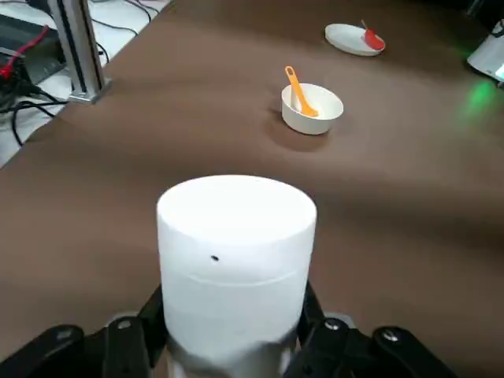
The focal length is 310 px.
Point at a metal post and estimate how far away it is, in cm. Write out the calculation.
Pixel: (79, 47)
Edges: (63, 52), (97, 44)
Apparent span = sqrt((97 - 63)^2 + (52 - 44)^2) = 35 px
Physical span: about 5.3 cm
Depth = focal length * physical span / apparent span = 310 * 5.3 / 35 = 46.9 cm
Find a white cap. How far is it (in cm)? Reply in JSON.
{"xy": [236, 227], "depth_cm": 8.9}
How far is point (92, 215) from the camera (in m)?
0.391
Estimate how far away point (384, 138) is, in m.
0.606
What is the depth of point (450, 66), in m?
0.913
